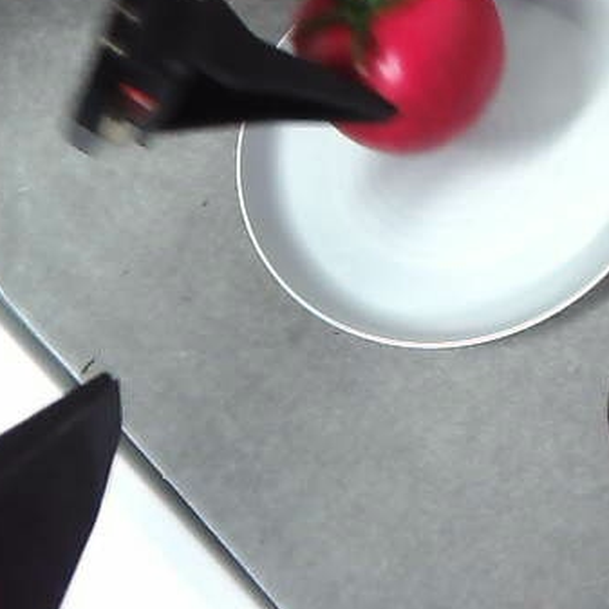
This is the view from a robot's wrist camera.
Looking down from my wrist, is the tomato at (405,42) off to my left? no
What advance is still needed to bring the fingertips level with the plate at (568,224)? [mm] 196 mm
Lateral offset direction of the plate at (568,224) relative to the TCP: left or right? right
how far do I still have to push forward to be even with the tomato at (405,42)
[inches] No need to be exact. 7 in
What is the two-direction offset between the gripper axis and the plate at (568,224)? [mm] right by 81 mm, down by 54 mm
